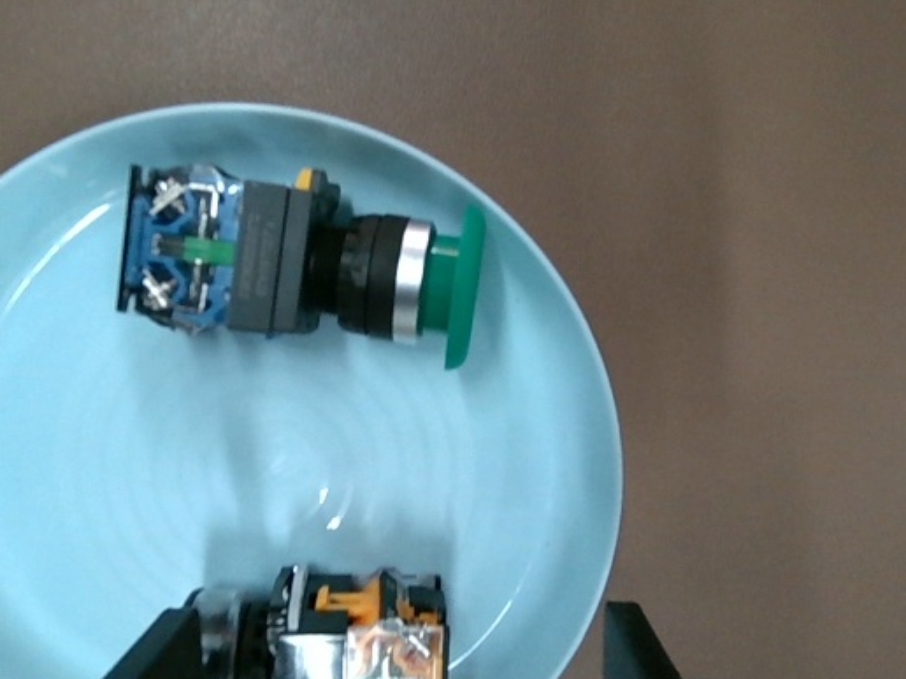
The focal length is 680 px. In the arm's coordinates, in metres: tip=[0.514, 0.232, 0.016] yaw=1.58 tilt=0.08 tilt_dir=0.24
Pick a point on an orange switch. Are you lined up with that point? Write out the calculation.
Orange switch: at (360, 660)
Where the gripper would land: (409, 597)
Offset right in the image ≈ -0.011 m
Offset up in the image ≈ -0.010 m
Image right, in the arm's axes = (cos(yaw), sin(yaw)) = (cos(1.58), sin(1.58)) = (-0.009, 1.000)
Image up, in the arm's axes = (-sin(yaw), cos(yaw)) = (-1.000, -0.009)
Move = offset right × image right + offset up × image up = -0.011 × (-0.009, 1.000) + (-0.010) × (-1.000, -0.009) = (0.010, -0.011) m
New position = tip + move = (0.514, 0.232) + (0.010, -0.011) = (0.524, 0.221) m
Length of the move = √(0.010² + (-0.011)²) = 0.015 m
Lined up (within 0.02 m)? 0.015 < 0.02, so yes
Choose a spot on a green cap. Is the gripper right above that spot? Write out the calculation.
Green cap: at (466, 288)
Where the gripper would land: (409, 597)
Offset right in the image ≈ 0.016 m
Offset up in the image ≈ 0.080 m
Image right, in the arm's axes = (cos(yaw), sin(yaw)) = (cos(1.58), sin(1.58)) = (-0.009, 1.000)
Image up, in the arm's axes = (-sin(yaw), cos(yaw)) = (-1.000, -0.009)
Move = offset right × image right + offset up × image up = 0.016 × (-0.009, 1.000) + 0.080 × (-1.000, -0.009) = (-0.080, 0.015) m
New position = tip + move = (0.514, 0.232) + (-0.080, 0.015) = (0.434, 0.247) m
Length of the move = √((-0.080)² + 0.015²) = 0.081 m
Lined up (within 0.02 m)? 0.081 ≥ 0.02, so no
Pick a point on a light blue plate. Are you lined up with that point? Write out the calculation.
Light blue plate: at (43, 514)
Where the gripper would land: (409, 597)
Offset right in the image ≈ -0.099 m
Offset up in the image ≈ 0.020 m
Image right, in the arm's axes = (cos(yaw), sin(yaw)) = (cos(1.58), sin(1.58)) = (-0.009, 1.000)
Image up, in the arm's axes = (-sin(yaw), cos(yaw)) = (-1.000, -0.009)
Move = offset right × image right + offset up × image up = -0.099 × (-0.009, 1.000) + 0.020 × (-1.000, -0.009) = (-0.019, -0.099) m
New position = tip + move = (0.514, 0.232) + (-0.019, -0.099) = (0.495, 0.133) m
Length of the move = √((-0.019)² + (-0.099)²) = 0.101 m
Lined up (within 0.02 m)? 0.101 ≥ 0.02, so no
